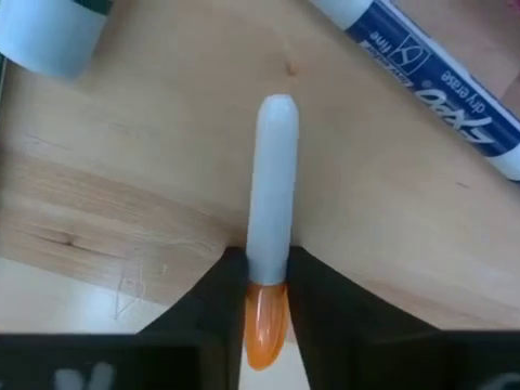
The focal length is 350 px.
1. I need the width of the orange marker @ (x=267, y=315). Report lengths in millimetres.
About 10 mm, judging by the image.
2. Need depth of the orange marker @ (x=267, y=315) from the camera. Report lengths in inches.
Estimated at 4 in.
